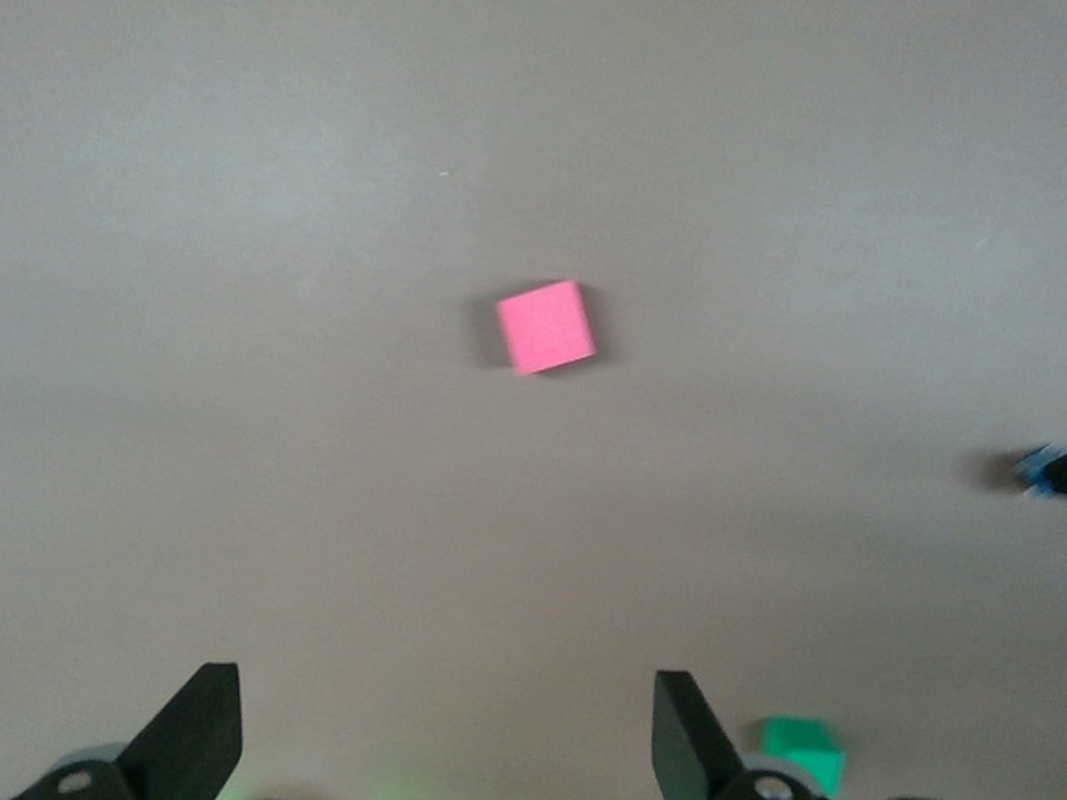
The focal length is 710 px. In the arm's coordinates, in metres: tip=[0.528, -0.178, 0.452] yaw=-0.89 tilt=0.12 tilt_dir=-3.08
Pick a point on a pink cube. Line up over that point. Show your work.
Pink cube: pixel (545, 318)
Going straight down, the gripper lands at: (516, 417)
Gap right in the image ≈ 0.025 m
Gap up in the image ≈ 0.085 m
Image right, in the arm's axes = (cos(yaw), sin(yaw)) = (cos(-0.89), sin(-0.89)) = (0.629, -0.777)
Image up, in the arm's axes = (-sin(yaw), cos(yaw)) = (0.777, 0.629)
Move = gap right × image right + gap up × image up = 0.025 × (0.629, -0.777) + 0.085 × (0.777, 0.629) = (0.082, 0.034) m
Target = tip + move = (0.528, -0.178) + (0.082, 0.034) = (0.610, -0.144) m
Distance to move = √(0.082² + 0.034²) = 0.089 m
Already lined up (within 0.02 m)? 0.089 ≥ 0.02, so no
